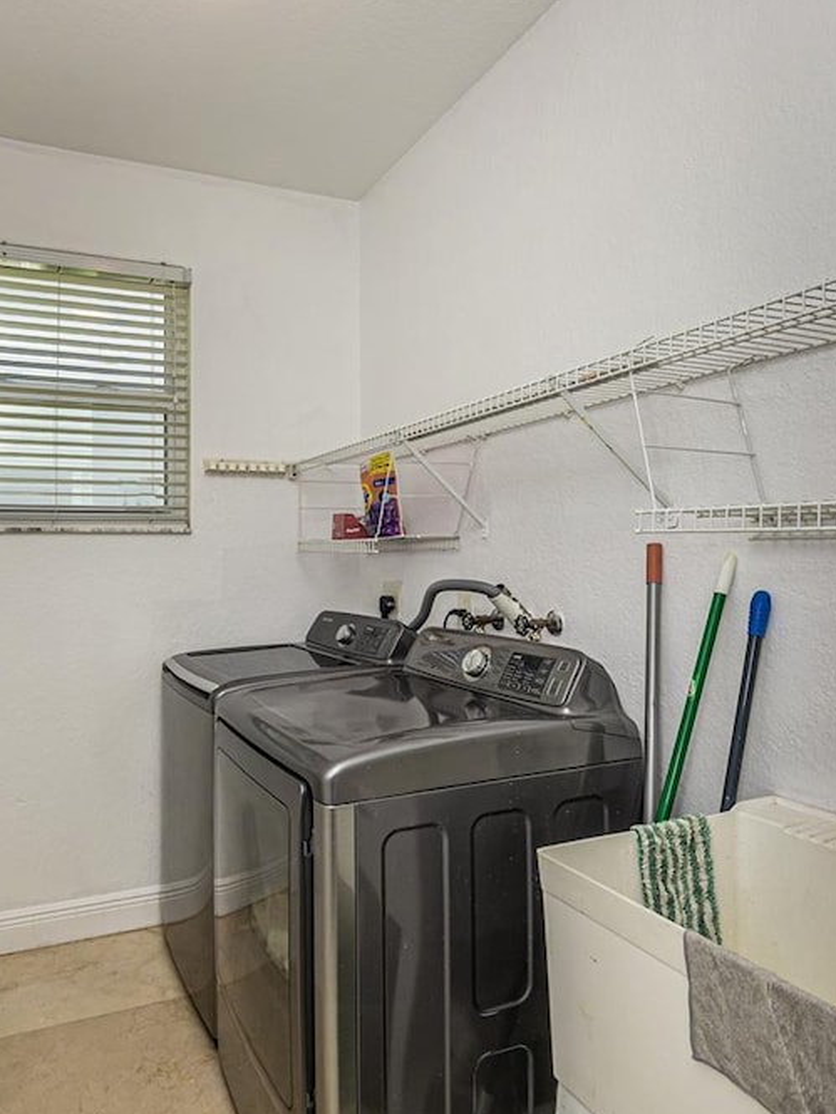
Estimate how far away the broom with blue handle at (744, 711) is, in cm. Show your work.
Edges: (762, 589), (730, 809)
Real span ≈ 38.5 cm
Span in pixels = sqrt((762 - 730)^2 + (809 - 589)^2) = 222 px
Focal length ≈ 790 px
Depth = focal length * real span / span in pixels = 790 * 38.5 / 222 = 137.0 cm
